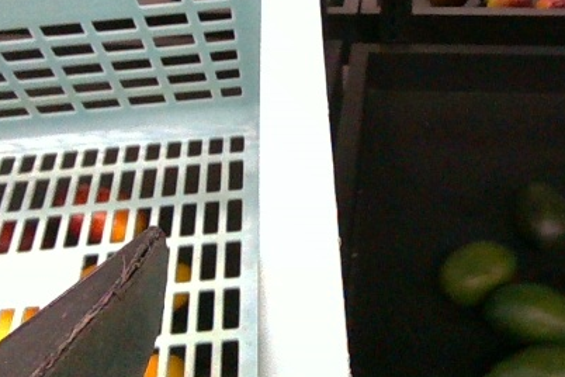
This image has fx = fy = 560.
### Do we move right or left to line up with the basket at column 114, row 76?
left

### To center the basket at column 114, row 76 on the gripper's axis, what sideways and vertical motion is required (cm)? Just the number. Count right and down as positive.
(-14.9, 7.1)

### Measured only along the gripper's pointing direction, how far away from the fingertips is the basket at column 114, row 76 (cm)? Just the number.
22.6

